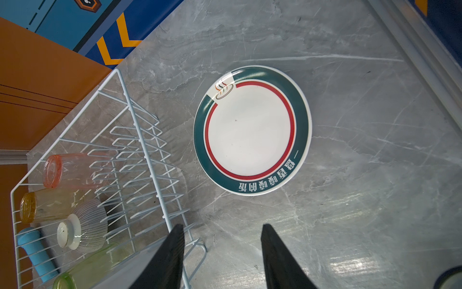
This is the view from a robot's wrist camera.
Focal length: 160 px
TCP lateral offset to the plate at (252, 121) (mm; positive means right): 46
forward gap from the gripper tips along the tool axis to the plate at (252, 121) (mm): 179
